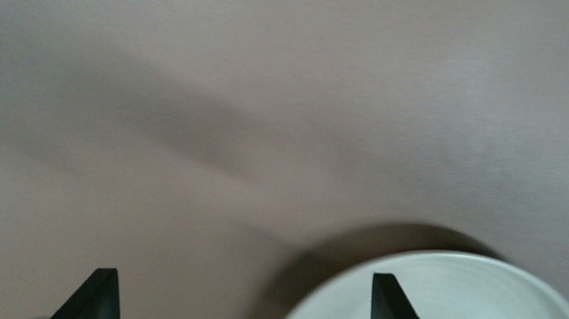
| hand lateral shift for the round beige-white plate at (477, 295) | right by 5.0in |
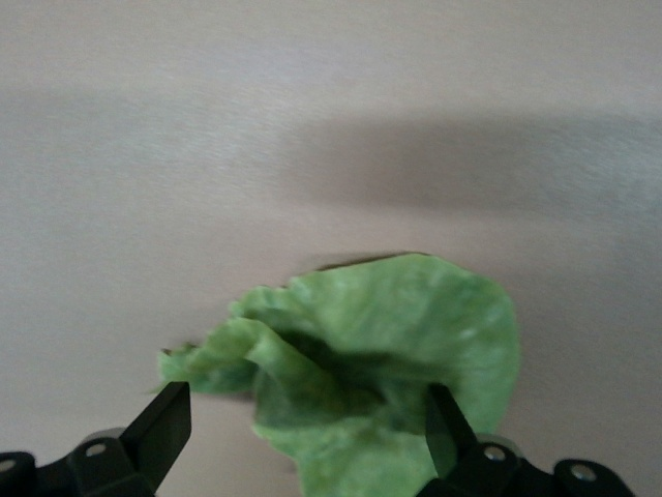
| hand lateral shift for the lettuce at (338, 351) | right by 0.5in |
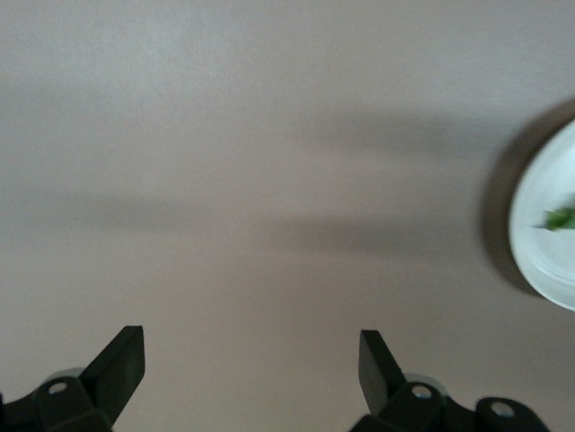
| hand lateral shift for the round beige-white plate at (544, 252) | right by 10.1in |
